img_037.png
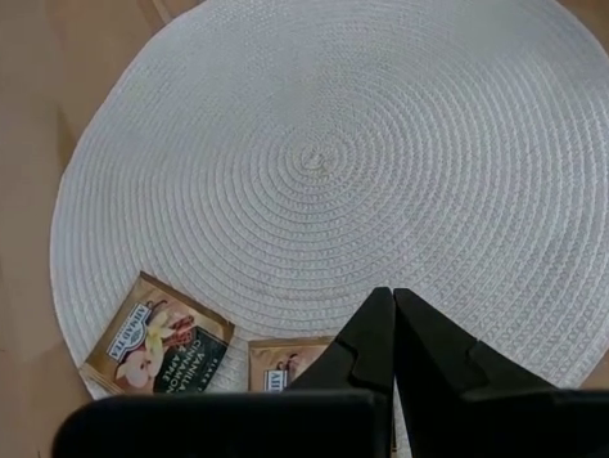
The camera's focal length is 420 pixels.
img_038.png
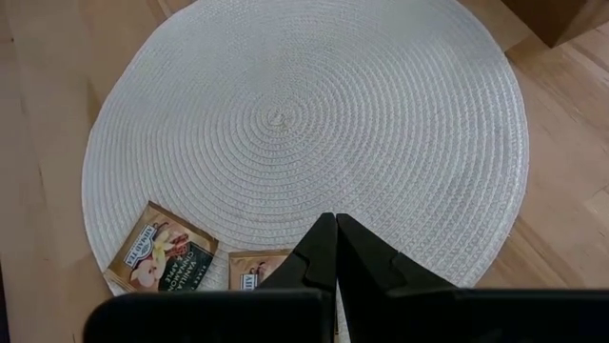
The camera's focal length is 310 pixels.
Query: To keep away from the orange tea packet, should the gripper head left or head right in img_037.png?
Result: right
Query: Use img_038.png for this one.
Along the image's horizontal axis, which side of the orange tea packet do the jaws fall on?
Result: right
